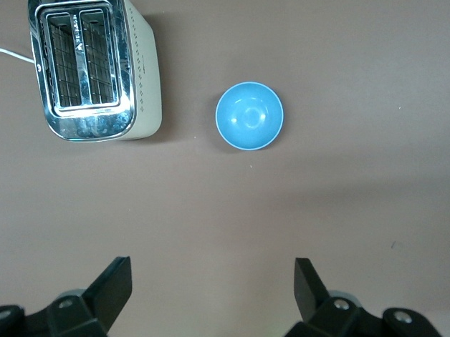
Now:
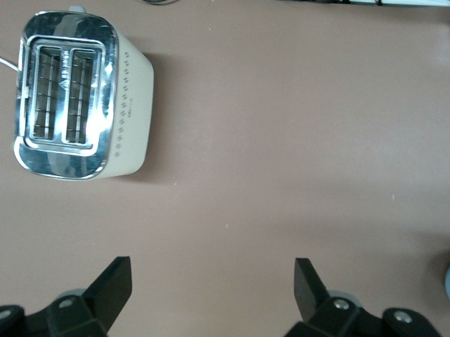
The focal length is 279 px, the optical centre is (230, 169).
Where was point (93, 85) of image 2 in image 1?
[108, 44]
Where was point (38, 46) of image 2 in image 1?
[46, 16]
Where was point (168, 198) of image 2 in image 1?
[191, 151]
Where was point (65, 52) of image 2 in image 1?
[74, 16]
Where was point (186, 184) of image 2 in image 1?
[205, 134]
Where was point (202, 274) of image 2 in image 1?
[237, 215]
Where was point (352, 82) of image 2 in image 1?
[343, 5]
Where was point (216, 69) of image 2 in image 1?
[212, 18]
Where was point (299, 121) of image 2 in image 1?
[300, 53]
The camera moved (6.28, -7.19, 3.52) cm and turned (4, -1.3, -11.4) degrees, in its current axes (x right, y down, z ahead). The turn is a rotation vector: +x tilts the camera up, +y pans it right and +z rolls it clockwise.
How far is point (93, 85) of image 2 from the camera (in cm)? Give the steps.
Same point in image 1: (108, 44)
Lens distortion: small
With the camera's turn undone = (108, 44) rotated by (-4, 1.3, 11.4) degrees = (143, 48)
Shift in x = 143 - 93 = 50 px
Pixels from centre = 143 - 230 = -87 px
Depth = (focal length * move right - pixels from centre * move ahead) / shift = (279 * 6.28 - (-87) * 3.52) / 50 = (1752.12 - (-306.24)) / 50 = 2058.36 / 50 = 41.2 cm
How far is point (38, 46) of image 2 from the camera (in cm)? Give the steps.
Same point in image 1: (46, 16)
Lens distortion: small
With the camera's turn undone = (46, 16) rotated by (-4, 1.3, 11.4) degrees = (92, 12)
Shift in x = 92 - 38 = 54 px
Pixels from centre = 92 - 230 = -138 px
Depth = (focal length * move right - pixels from centre * move ahead) / shift = (279 * 6.28 - (-138) * 3.52) / 54 = (1752.12 - (-485.76)) / 54 = 2237.88 / 54 = 41.4 cm
